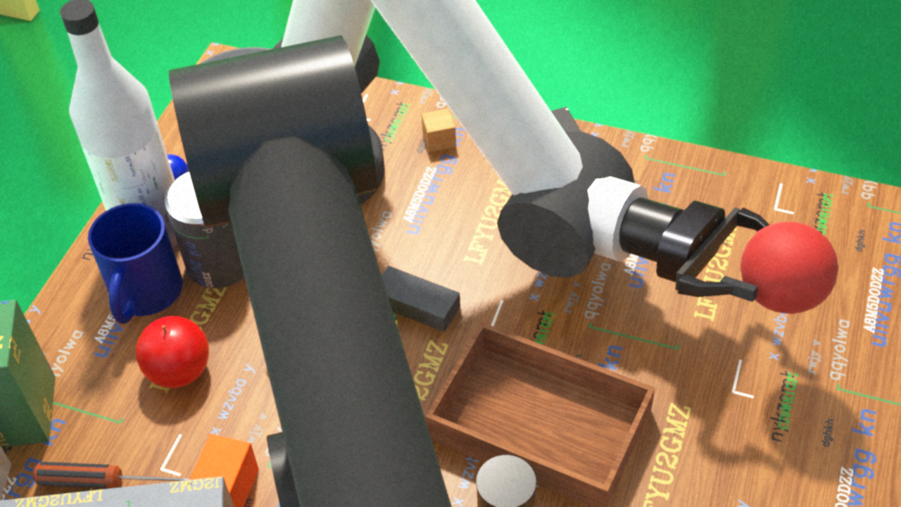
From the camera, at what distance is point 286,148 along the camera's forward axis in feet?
2.24

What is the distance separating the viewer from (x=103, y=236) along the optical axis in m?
1.23

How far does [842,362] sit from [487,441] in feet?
1.19

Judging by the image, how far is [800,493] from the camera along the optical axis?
43.14 inches

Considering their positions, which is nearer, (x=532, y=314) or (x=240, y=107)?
(x=240, y=107)

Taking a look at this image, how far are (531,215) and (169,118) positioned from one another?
50.4 centimetres

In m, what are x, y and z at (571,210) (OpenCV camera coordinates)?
(0.113, -0.040, 1.141)

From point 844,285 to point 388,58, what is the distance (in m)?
1.32

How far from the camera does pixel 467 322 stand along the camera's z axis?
1.23 m

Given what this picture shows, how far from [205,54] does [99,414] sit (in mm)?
515

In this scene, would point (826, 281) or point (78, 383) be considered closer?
point (826, 281)

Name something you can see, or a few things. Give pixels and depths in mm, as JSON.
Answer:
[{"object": "block", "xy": [421, 298], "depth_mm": 1220}, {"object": "screwdriver", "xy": [85, 475], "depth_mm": 1108}]

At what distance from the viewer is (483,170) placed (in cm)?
136.0

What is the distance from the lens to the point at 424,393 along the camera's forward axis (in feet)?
3.86

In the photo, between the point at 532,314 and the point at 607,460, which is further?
the point at 532,314

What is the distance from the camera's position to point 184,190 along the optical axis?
47.48 inches

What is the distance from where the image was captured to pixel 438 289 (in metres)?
1.23

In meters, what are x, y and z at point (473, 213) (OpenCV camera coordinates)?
(0.025, -0.043, 1.320)
